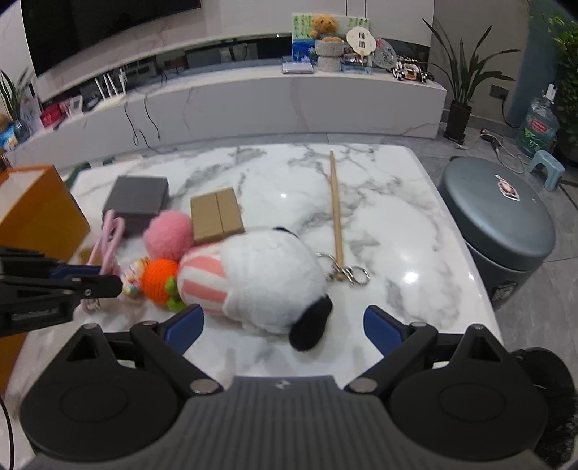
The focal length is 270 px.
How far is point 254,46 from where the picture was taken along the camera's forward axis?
1.165m

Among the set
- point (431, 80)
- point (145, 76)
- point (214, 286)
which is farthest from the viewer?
point (145, 76)

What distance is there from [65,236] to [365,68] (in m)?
1.355

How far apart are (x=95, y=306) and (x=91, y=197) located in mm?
233

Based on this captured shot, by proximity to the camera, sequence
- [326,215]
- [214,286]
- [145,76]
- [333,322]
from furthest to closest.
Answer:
[145,76] > [326,215] > [333,322] > [214,286]

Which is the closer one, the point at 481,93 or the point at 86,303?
the point at 86,303

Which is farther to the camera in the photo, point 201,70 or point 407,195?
point 201,70

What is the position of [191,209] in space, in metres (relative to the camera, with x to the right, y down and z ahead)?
(-0.084, -0.031, 0.237)

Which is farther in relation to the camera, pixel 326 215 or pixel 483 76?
pixel 483 76

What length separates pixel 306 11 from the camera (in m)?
0.976

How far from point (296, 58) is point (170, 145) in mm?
809

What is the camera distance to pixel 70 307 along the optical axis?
0.399 ft

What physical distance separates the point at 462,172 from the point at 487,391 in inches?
17.34

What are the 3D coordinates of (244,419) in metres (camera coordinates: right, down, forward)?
(-0.008, 0.034, 0.045)

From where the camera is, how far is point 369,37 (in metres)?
1.015

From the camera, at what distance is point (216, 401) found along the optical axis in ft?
0.162

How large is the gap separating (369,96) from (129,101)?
46.60 inches

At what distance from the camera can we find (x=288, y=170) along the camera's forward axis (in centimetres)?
36.6

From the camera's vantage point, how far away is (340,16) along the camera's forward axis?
96.9cm

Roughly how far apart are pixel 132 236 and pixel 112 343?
26.5 centimetres

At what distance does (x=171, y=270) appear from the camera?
8.73 inches

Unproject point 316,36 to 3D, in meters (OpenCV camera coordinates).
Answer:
(0.153, -0.977, 1.002)

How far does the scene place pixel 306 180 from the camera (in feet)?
1.146
